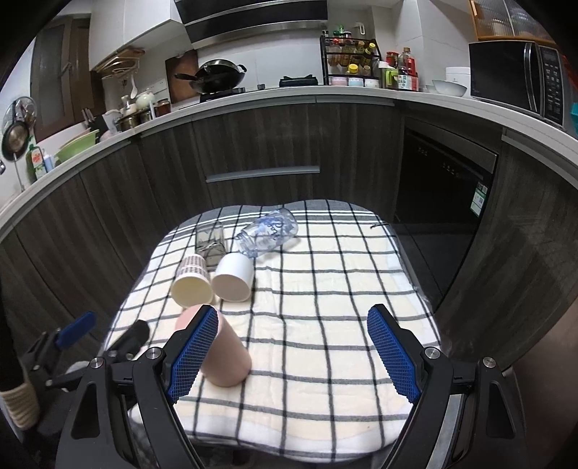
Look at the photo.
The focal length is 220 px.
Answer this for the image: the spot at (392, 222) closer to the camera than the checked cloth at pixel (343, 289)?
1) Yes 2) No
2
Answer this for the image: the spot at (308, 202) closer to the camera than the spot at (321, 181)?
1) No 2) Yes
2
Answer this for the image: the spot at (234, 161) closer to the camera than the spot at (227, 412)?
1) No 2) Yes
1
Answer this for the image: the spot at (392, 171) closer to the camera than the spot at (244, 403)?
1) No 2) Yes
1
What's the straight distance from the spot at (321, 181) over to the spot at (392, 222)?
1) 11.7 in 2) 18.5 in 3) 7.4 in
2
